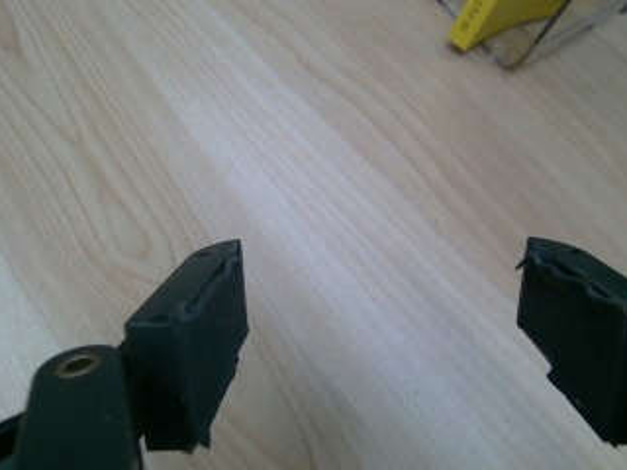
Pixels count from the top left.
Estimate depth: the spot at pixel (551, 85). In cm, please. 24.9 centimeters
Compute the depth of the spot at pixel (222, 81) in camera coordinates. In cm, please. 19.6 centimeters
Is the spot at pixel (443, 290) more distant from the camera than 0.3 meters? no
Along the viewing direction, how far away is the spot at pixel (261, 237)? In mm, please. 163 millimeters
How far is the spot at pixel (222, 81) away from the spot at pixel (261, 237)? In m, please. 0.081 meters
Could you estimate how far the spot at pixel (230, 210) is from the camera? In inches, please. 6.6 inches
